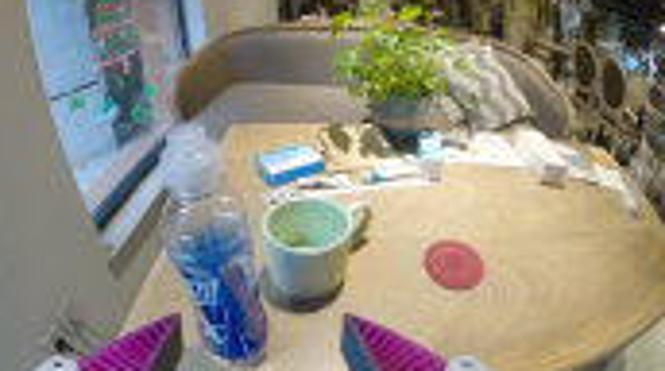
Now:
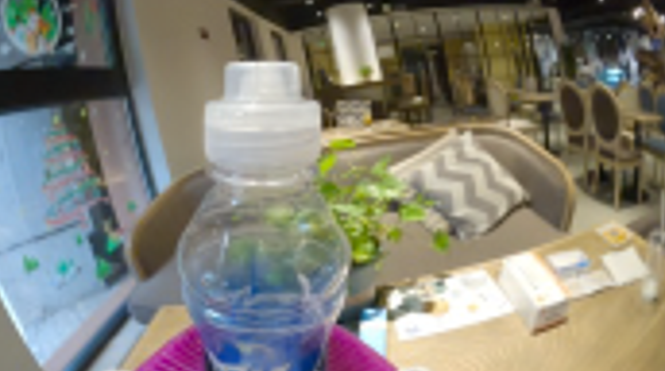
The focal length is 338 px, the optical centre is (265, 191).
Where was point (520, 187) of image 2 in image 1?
[527, 104]
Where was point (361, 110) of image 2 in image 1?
[383, 6]
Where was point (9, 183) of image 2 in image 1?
[64, 25]
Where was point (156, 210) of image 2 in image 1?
[198, 61]
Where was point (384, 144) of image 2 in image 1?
[414, 36]
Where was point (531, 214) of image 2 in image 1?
[534, 129]
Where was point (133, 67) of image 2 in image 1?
out of view
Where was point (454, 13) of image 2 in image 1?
out of view
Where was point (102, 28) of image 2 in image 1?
out of view
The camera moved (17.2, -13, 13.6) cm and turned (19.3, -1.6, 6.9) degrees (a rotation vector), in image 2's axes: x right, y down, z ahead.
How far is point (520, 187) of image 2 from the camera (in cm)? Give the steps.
In image 1: (527, 104)
Lens distortion: too large to triangulate
Depth ~ 111.1 cm
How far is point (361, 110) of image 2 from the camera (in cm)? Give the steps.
In image 1: (383, 6)
Lens distortion: too large to triangulate
Depth ~ 348.4 cm
